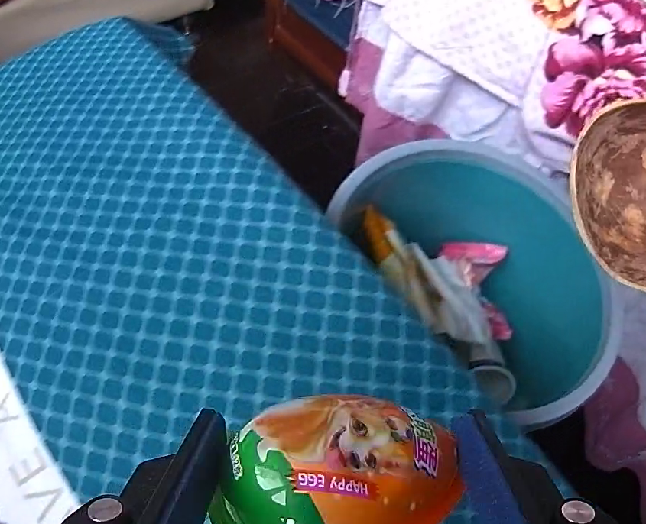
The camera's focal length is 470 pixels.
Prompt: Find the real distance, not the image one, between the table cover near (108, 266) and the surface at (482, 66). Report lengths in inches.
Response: Measured point to point, the table cover near (108, 266) and the surface at (482, 66) are 16.2 inches apart.

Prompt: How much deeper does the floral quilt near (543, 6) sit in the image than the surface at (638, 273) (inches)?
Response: The additional distance from the camera to the floral quilt near (543, 6), beyond the surface at (638, 273), is 7.1 inches.

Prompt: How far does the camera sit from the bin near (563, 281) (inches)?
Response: The depth of the bin near (563, 281) is 14.9 inches.

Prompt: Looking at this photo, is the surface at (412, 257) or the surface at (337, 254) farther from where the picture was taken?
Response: Of the pair the surface at (412, 257) and the surface at (337, 254), the one farther out is the surface at (412, 257).

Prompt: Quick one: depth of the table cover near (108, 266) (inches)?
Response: The distance between the lens and the table cover near (108, 266) is 8.9 inches.

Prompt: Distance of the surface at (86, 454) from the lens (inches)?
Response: The distance from the camera to the surface at (86, 454) is 6.9 inches.

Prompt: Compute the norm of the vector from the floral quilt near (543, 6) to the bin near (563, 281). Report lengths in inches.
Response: Between the floral quilt near (543, 6) and the bin near (563, 281), the distance is 10.5 inches.

